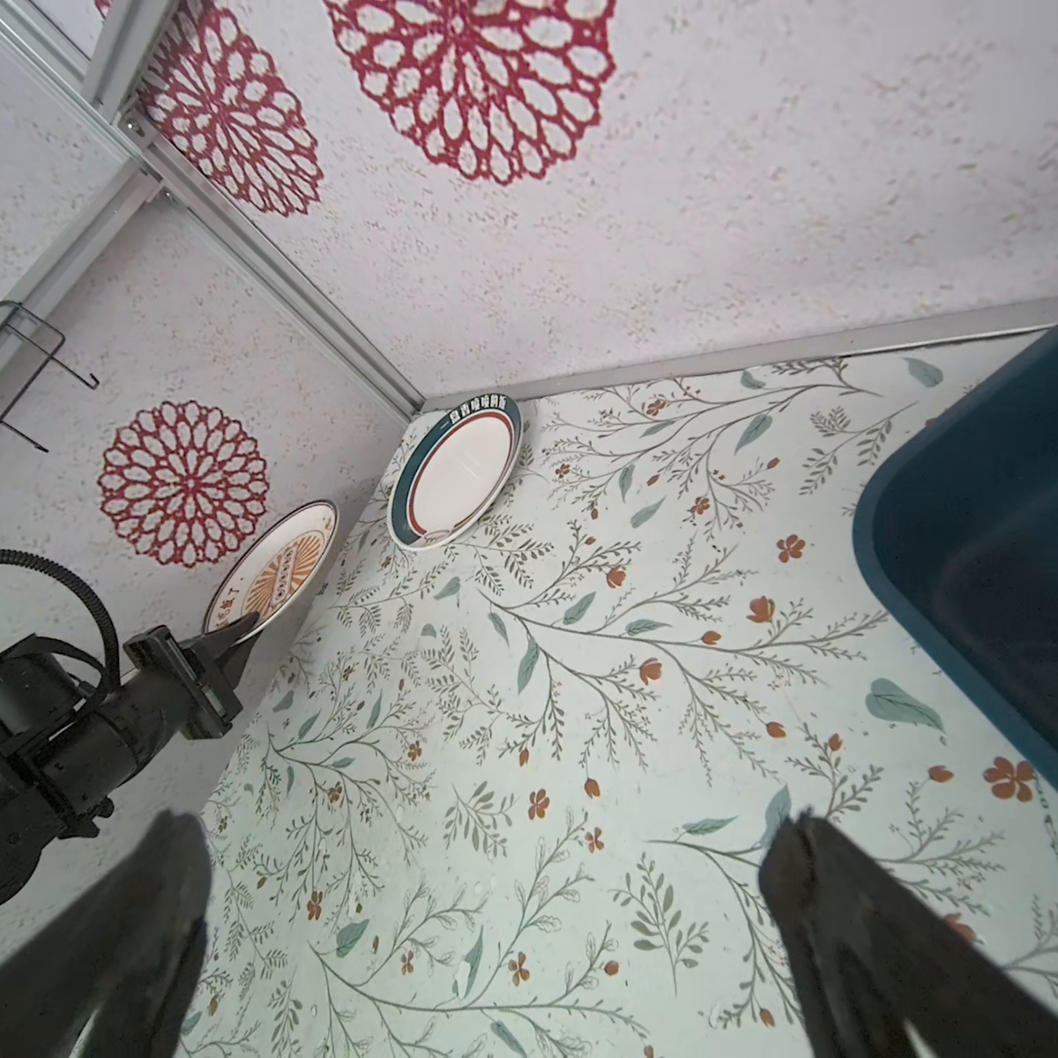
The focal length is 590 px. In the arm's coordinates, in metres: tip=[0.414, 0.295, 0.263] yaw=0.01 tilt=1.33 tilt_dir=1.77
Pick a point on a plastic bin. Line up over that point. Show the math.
Plastic bin: at (1035, 549)
Going straight down, the gripper lands at: (883, 1026)
Error right in the image ≈ 0.134 m
Error up in the image ≈ 0.146 m
Image right, in the arm's axes = (cos(yaw), sin(yaw)) = (cos(0.01), sin(0.01)) = (1.000, 0.010)
Image up, in the arm's axes = (-sin(yaw), cos(yaw)) = (-0.010, 1.000)
Move = error right * image right + error up * image up = 0.134 * (1.000, 0.010) + 0.146 * (-0.010, 1.000) = (0.133, 0.147) m
New position = tip + move = (0.414, 0.295) + (0.133, 0.147) = (0.547, 0.442) m
Length of the move = sqrt(0.133^2 + 0.147^2) = 0.198 m
Lined up before moving (within 0.02 m)? 0.198 >= 0.02, so no
